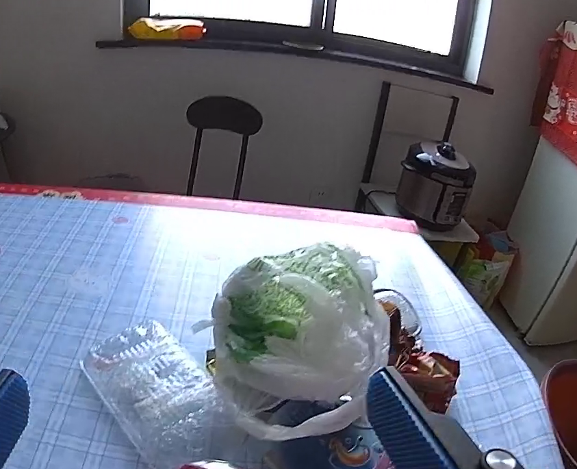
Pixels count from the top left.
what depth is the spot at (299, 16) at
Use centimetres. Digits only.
147.2
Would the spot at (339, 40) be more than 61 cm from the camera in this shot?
yes
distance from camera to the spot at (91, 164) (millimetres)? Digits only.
1434
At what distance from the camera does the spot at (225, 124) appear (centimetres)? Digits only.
130.1
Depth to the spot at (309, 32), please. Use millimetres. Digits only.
1485
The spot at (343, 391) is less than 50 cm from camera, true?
yes
